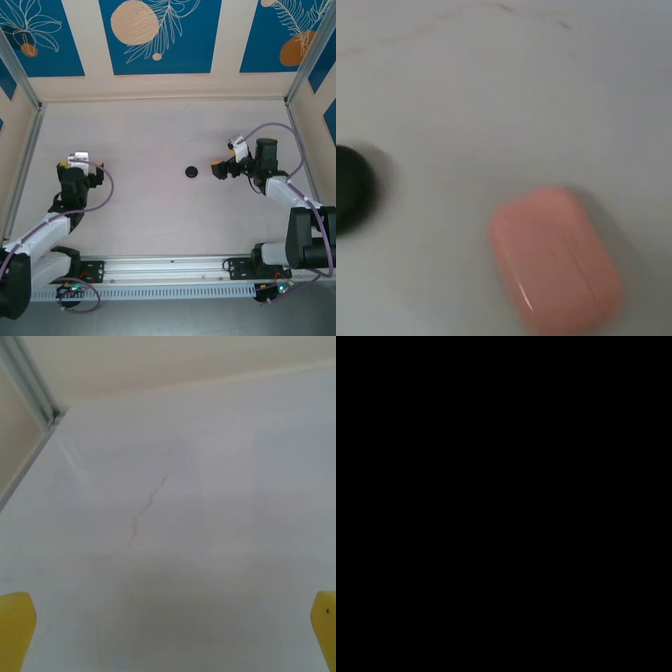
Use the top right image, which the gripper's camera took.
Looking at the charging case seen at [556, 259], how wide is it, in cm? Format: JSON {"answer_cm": 4.3}
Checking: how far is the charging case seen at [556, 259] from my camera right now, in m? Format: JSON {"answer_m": 0.177}
